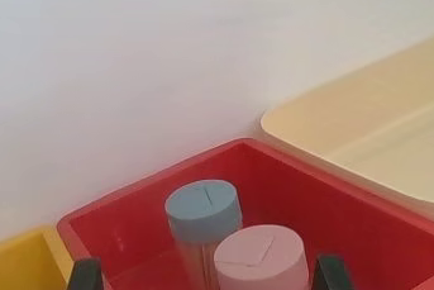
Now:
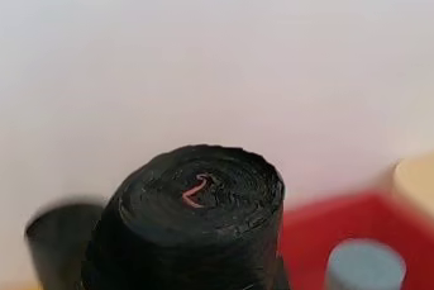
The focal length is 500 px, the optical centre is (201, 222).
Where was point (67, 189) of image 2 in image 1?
out of view
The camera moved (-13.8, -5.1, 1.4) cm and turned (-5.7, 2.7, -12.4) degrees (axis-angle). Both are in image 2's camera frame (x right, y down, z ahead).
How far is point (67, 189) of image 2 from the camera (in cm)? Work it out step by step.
Same point in image 1: out of view, so can't triangulate
Depth ≈ 33.3 cm
